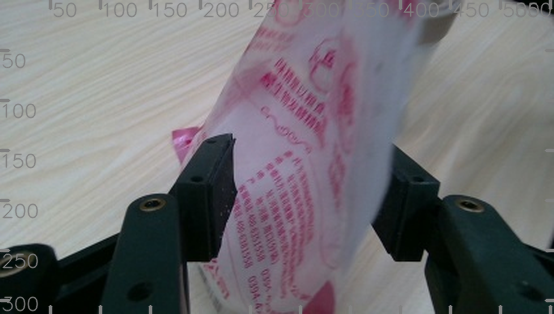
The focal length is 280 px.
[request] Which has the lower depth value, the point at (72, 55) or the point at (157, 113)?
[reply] The point at (157, 113).
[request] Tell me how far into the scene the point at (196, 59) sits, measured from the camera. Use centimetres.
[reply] Around 26.1 centimetres.
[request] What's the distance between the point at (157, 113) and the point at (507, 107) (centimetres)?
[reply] Around 29.8 centimetres.
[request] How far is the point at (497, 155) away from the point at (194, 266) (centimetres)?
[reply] Around 22.9 centimetres.
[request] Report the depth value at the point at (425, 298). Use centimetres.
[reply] Around 14.9 centimetres.
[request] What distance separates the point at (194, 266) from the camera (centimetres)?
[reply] Around 15.0 centimetres.
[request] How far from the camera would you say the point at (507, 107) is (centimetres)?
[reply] Around 24.9 centimetres.
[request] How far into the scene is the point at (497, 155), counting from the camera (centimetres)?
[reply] Around 21.4 centimetres.
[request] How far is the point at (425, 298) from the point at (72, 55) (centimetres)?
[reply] Around 32.9 centimetres.
